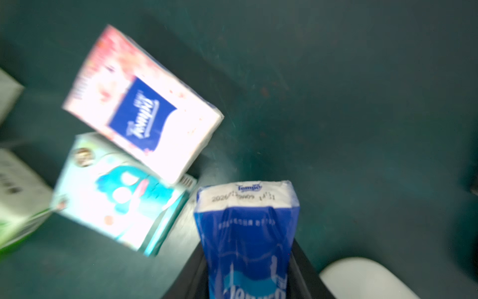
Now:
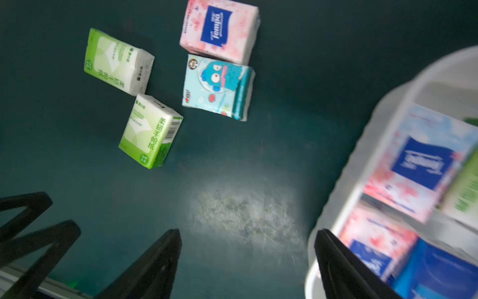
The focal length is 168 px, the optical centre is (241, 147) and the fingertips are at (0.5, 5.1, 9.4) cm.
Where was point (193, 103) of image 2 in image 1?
[72, 215]
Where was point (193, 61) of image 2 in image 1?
[86, 153]
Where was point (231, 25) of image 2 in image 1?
[168, 128]
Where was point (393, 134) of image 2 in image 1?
out of view
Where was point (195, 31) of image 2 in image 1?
[99, 105]
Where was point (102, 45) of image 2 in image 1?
out of view
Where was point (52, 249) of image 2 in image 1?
out of view
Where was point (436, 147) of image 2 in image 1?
out of view
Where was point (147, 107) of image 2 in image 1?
out of view
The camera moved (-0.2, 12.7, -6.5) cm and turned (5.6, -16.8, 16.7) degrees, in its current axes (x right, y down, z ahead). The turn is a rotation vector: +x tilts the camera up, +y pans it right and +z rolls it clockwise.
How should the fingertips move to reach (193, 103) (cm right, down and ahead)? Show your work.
Same point in image 1: (72, 215)
Lens distortion: small
Without the rotation = (72, 215) rotated by (-5.6, 16.8, -16.7) degrees = (167, 253)
Shift in y = 253 - 103 = 150 px
Pixels from centre = 253 - 147 = 106 px
Depth = (focal length * move down - pixels from centre * move ahead) / shift = (168 * 12.7 - 106 * (-6.5)) / 150 = (2133.6 - (-689)) / 150 = 2822.6 / 150 = 18.8 cm
Right of the camera ≈ -5.4 cm
Down from the camera ≈ -4.6 cm
From the fingertips = (right, down, depth) - fingertips = (-5.4, -4.6, 18.8) - (0.5, 5.1, 9.4) = (-5.9, -9.7, 9.4) cm
Between the fingers? no
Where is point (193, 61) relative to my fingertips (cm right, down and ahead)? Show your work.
Same point in image 1: (86, 153)
Lens distortion: small
Without the rotation = (86, 153) rotated by (-5.6, 16.8, -16.7) degrees = (166, 198)
Shift in y = 198 - 61 = 137 px
Pixels from centre = 198 - 147 = 51 px
Depth = (focal length * move down - pixels from centre * move ahead) / shift = (168 * 12.7 - 51 * (-6.5)) / 137 = (2133.6 - (-331.5)) / 137 = 2465.1 / 137 = 18.0 cm
Right of the camera ≈ -5.1 cm
Down from the camera ≈ -8.6 cm
From the fingertips = (right, down, depth) - fingertips = (-5.1, -8.6, 18.0) - (0.5, 5.1, 9.4) = (-5.6, -13.7, 8.6) cm
Between the fingers? no
